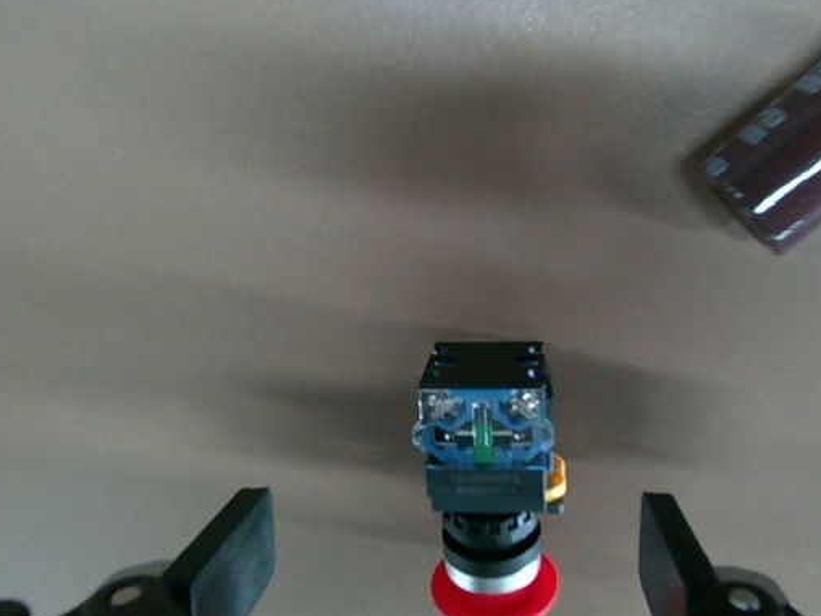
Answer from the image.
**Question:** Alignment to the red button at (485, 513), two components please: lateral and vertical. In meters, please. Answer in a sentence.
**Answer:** Aligning the claw with the red button at (485, 513) in the end effector's frame takes 0.006 metres to the right and 0.007 metres down.

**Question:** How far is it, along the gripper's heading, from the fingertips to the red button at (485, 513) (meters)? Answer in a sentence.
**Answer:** Moving straight along its axis, the tool tip reaches the level of the red button at (485, 513) after 0.010 metres.

